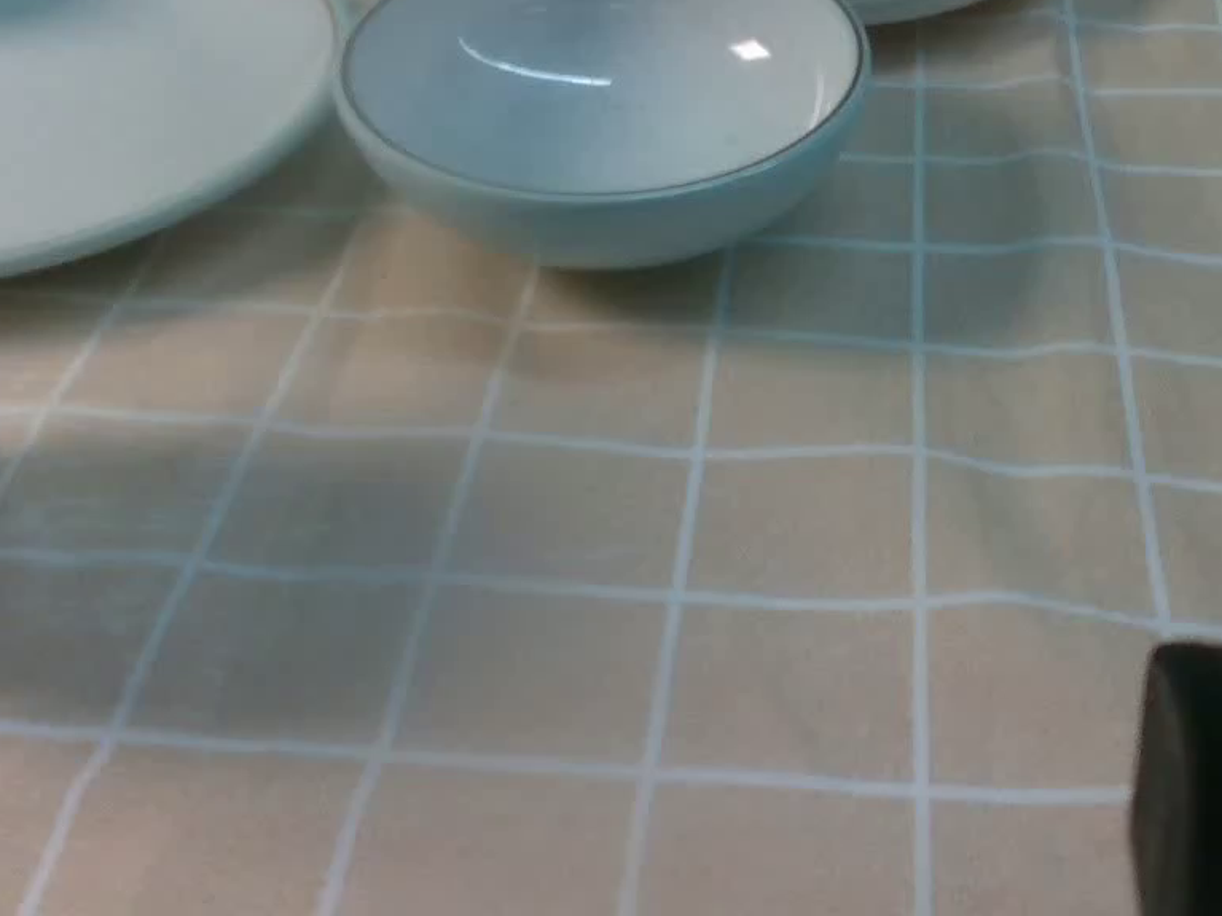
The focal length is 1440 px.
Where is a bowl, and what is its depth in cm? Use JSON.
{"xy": [596, 88], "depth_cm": 40.0}
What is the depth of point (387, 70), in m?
0.36
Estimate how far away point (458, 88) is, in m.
0.38
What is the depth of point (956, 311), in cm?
34.9
